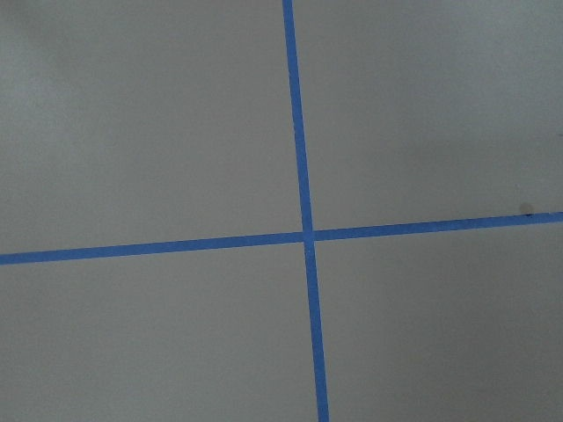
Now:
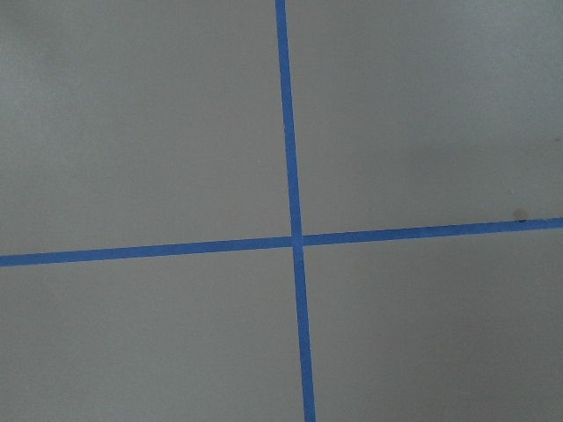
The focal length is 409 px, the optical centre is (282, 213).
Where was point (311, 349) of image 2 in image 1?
[324, 343]
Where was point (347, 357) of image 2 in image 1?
[358, 350]
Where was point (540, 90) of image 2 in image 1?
[543, 87]
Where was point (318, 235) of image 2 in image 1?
[328, 230]
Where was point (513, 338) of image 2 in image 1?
[521, 329]
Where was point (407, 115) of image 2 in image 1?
[414, 112]
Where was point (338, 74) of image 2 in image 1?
[346, 72]
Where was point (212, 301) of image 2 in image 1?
[225, 297]
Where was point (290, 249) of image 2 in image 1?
[302, 244]
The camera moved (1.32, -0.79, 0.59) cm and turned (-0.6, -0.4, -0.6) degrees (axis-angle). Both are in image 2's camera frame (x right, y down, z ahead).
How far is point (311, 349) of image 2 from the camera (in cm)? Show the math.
In image 1: (324, 343)
Lens distortion: small
Corrected for the turn = (324, 343) rotated by (0.6, 0.4, 0.6) degrees = (325, 339)
Shift in x = 325 - 311 = 14 px
Pixels from centre = 325 - 282 = 43 px
Depth = (focal length · move right - pixels from centre · move ahead) / shift = (409 · 1.32 - 43 · 0.59) / 14 = (539.88 - 25.37) / 14 = 514.51 / 14 = 36.8 cm
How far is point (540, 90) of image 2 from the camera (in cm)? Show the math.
In image 1: (543, 87)
Lens distortion: small
Corrected for the turn = (543, 87) rotated by (0.6, 0.4, 0.6) degrees = (549, 84)
Shift in x = 549 - 540 = 9 px, too small to triangulate
Depth by eye ≈ 39.7 cm
